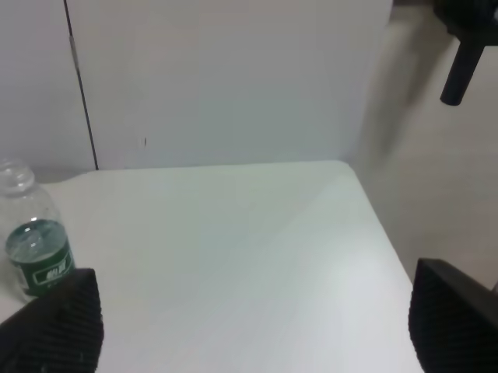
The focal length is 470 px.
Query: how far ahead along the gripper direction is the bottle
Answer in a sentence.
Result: Only counting the approach direction, the bottle is forward of the fingertip plane by 11.4 inches.
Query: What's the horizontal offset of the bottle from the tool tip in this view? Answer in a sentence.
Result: Laterally, the bottle lies away from the gripper tips by 7.5 inches to the left.
